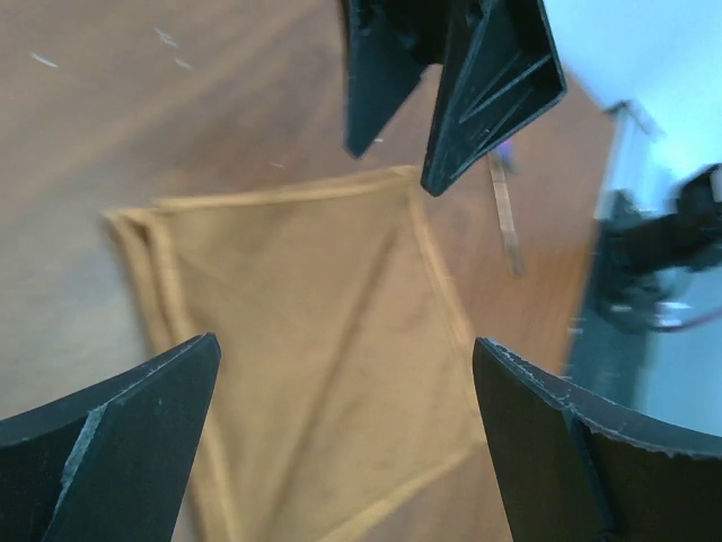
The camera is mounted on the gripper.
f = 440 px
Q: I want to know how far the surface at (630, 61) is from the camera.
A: 25.0 inches
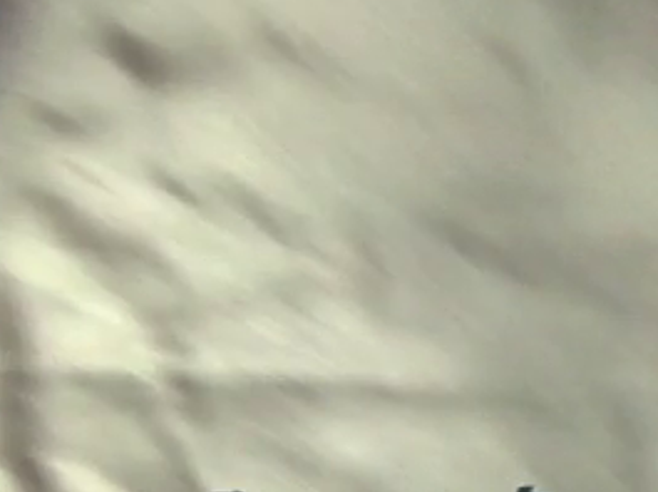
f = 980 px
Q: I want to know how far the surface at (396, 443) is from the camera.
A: 8.1 inches
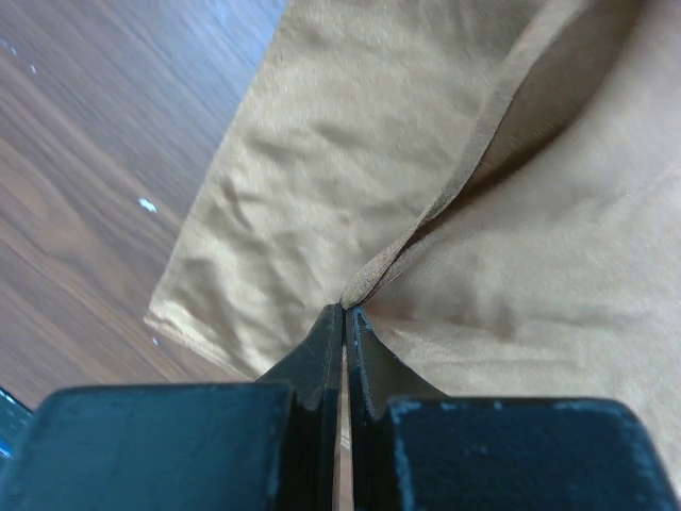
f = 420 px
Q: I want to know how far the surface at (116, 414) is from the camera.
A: 1.3 inches
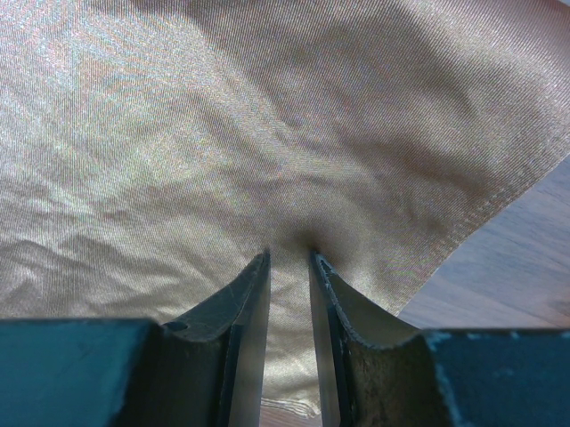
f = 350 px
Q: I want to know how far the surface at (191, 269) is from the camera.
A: 6.4 inches
